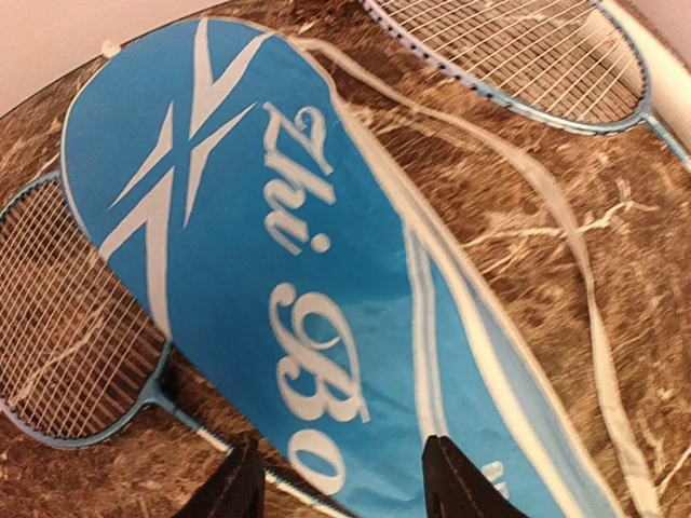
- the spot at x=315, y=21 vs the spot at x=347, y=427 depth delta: 119 mm
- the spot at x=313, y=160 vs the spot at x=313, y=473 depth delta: 56 mm
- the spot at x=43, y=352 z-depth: 214 mm
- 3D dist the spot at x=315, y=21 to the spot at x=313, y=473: 375 mm
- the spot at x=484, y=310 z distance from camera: 214 mm
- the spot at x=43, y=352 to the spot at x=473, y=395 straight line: 304 mm
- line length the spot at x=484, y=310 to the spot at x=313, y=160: 145 mm
